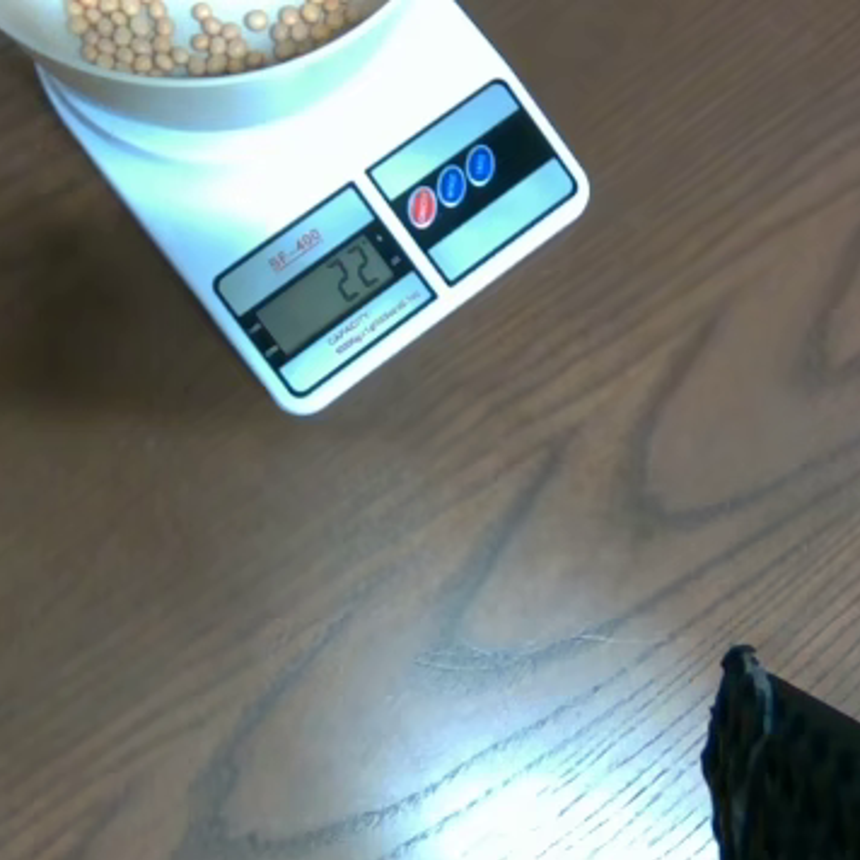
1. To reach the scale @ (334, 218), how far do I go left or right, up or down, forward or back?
Left 0.6 centimetres, up 1.5 centimetres and forward 23.3 centimetres
